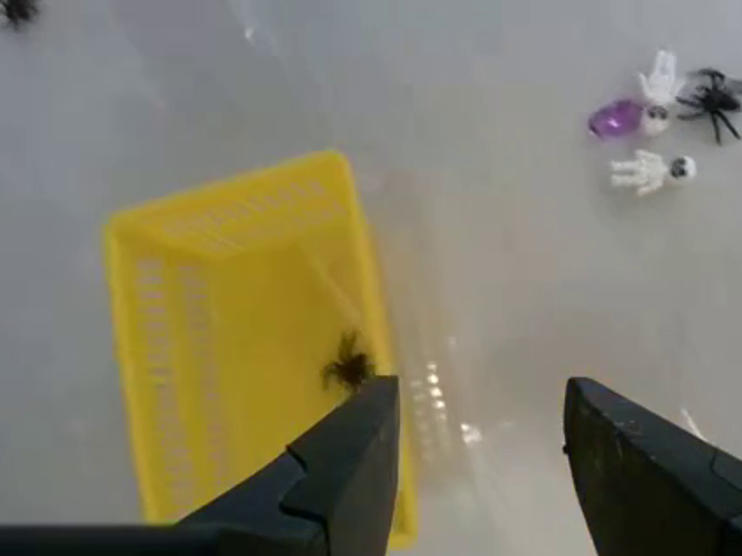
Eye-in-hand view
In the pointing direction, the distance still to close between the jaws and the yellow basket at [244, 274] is 17.8 cm.
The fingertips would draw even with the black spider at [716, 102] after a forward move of 16.5 cm.
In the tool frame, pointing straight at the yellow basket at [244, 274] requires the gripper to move down.
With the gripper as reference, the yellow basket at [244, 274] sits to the left.
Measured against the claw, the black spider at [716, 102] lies right.
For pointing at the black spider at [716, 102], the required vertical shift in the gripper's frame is up.
